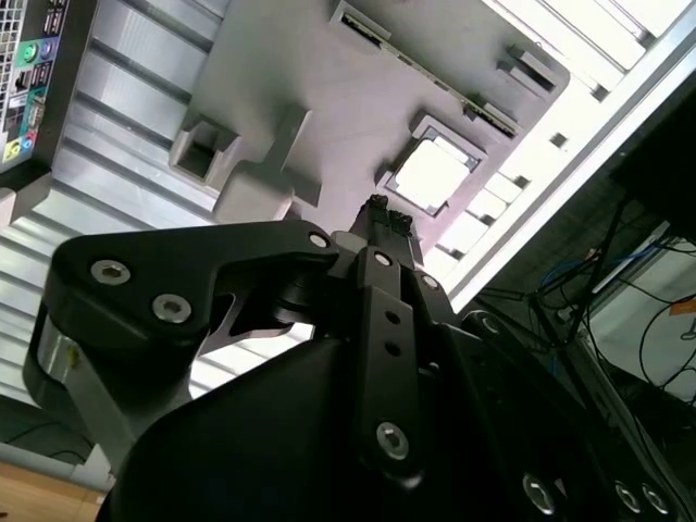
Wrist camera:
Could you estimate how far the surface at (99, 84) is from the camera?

30.5 cm

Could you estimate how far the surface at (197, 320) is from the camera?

7.4 cm

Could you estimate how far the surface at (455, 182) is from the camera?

31.7 cm

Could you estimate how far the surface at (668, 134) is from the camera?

110.4 cm

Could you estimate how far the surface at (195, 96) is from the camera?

30.2 cm

